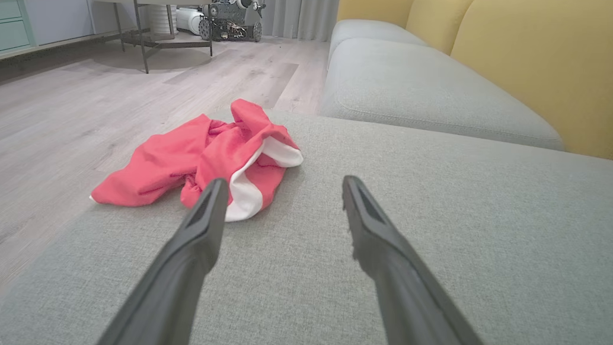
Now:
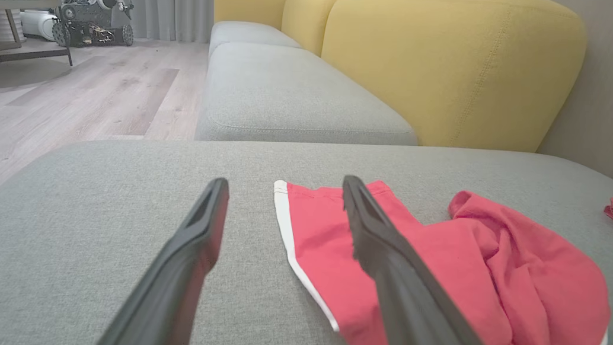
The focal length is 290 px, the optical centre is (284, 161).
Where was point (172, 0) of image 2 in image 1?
[299, 0]
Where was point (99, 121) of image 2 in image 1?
[231, 102]
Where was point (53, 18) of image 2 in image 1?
[200, 15]
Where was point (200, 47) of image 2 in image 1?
[319, 45]
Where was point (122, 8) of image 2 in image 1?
[255, 7]
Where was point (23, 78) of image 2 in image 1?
[176, 63]
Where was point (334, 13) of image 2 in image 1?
[472, 9]
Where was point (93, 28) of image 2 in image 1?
[230, 25]
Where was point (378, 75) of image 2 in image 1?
[522, 77]
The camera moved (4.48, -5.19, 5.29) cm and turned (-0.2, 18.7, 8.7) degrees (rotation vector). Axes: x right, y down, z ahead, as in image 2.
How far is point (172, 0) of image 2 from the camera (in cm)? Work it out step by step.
Same point in image 1: (299, 0)
Lens distortion: small
With the camera's turn undone = (299, 0) rotated by (0.2, -18.7, -8.7) degrees = (176, -3)
Disparity in x = 176 − 172 = 4 px, too small to triangulate
Estimated depth ≈ 322.1 cm
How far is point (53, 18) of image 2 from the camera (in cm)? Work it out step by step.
Same point in image 1: (200, 15)
Lens distortion: too large to triangulate
Estimated depth ≈ 251.7 cm
